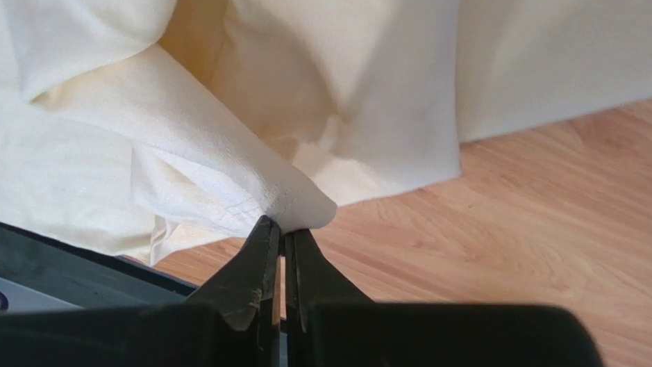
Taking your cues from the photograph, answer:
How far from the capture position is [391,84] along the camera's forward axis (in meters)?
0.161

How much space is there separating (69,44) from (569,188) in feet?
0.658

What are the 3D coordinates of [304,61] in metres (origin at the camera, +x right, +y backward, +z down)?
(-0.008, -0.164, -0.045)

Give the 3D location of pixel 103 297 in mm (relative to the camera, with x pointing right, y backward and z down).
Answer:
(-209, -405, 108)

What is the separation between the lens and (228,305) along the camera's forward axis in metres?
0.078

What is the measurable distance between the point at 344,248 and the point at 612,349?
17.8 cm

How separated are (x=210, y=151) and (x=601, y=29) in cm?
12.4

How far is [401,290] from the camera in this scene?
28.6 centimetres

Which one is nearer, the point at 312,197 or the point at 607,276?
the point at 312,197

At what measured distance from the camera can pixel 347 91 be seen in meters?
0.166

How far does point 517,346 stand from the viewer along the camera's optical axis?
3.4 cm

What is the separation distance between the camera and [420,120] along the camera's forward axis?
16.9 cm

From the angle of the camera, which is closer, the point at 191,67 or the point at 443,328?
the point at 443,328

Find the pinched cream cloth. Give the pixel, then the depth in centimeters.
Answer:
(285, 199), 13.8 centimeters

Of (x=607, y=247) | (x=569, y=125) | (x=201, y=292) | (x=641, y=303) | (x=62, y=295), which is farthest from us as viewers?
(x=62, y=295)

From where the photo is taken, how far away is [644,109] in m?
0.158

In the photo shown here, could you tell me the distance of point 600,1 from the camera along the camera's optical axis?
133 mm

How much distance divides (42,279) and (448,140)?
0.408 meters
